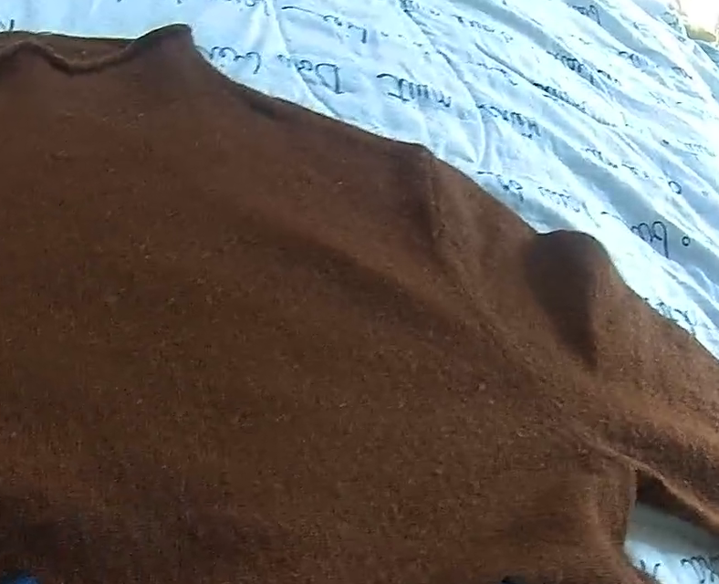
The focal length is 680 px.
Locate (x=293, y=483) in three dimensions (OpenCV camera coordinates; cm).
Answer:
(-1.7, 5.1, 17.6)

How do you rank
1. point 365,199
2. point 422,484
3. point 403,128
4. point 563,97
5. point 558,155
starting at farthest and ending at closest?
point 563,97, point 558,155, point 403,128, point 365,199, point 422,484

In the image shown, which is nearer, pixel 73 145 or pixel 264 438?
pixel 264 438

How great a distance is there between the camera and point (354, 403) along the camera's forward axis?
20.4 cm

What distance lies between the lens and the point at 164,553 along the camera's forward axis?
0.490ft

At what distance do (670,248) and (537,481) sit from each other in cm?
22.2

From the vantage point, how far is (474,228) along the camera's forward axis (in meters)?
0.29

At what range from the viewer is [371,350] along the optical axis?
22.1 centimetres

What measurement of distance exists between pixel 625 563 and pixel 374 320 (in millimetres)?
114

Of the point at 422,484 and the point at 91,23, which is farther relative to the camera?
the point at 91,23

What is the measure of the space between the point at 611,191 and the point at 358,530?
0.28 metres

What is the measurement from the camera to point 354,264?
0.24m

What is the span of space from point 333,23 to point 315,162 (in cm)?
15.3

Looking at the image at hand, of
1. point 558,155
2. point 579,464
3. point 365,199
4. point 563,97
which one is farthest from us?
point 563,97

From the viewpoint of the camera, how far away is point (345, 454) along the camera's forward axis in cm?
18.9

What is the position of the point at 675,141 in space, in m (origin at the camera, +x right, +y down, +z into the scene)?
(0.245, -0.124, 0.480)

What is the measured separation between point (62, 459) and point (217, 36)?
0.24 m

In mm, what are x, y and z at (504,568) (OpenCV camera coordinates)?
(41, 73, 171)

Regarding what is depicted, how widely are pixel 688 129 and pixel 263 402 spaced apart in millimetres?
461

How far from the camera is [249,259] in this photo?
0.740 ft

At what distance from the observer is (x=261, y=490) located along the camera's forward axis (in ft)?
0.56

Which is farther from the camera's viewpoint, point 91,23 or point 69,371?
point 91,23

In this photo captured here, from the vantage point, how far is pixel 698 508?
0.23 meters
